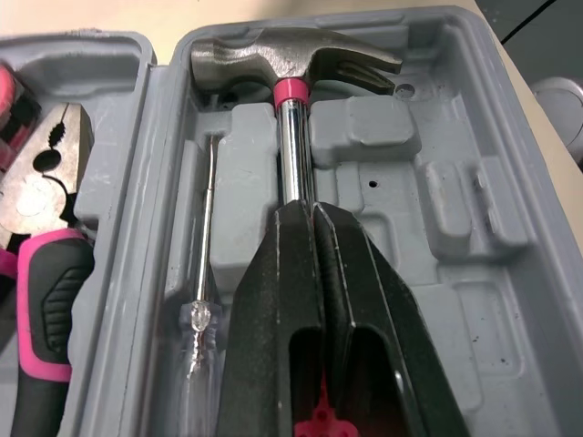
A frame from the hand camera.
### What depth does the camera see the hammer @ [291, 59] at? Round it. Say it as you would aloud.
Thirteen centimetres

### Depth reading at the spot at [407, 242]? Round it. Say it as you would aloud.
Eleven centimetres

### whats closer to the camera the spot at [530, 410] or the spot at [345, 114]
The spot at [530, 410]

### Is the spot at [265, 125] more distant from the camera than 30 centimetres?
No

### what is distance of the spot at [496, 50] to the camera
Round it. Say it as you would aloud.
Twelve centimetres

